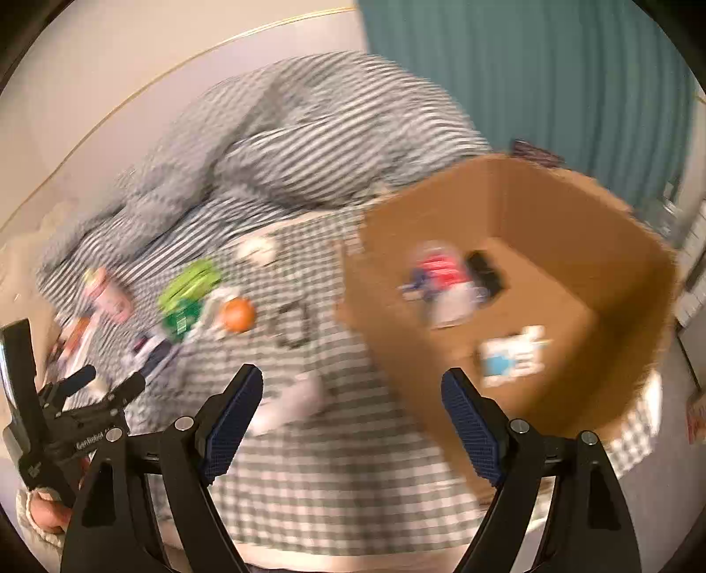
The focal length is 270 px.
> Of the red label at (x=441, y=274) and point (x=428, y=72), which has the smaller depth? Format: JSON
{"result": "red label at (x=441, y=274)"}
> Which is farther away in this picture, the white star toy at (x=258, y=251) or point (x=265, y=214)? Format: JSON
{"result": "point (x=265, y=214)"}
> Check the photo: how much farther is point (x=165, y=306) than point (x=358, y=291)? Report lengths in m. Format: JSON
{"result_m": 0.210}
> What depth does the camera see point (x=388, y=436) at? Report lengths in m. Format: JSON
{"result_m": 0.258}
